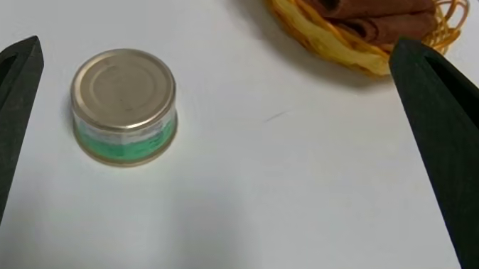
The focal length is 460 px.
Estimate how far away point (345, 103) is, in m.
0.309
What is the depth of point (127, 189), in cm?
26.4
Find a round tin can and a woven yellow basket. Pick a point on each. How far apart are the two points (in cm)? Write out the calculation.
Round tin can: at (122, 88), depth ≈ 26.4 cm
Woven yellow basket: at (324, 38), depth ≈ 29.6 cm
Offset in the image plane ≈ 13.0 cm
Depth offset = 29.6 - 26.4 = 3.2 cm
Distance = √(offset in the image plane² + depth offset²) = √(13.0² + 3.2²) = 13.4 cm
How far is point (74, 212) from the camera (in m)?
0.254
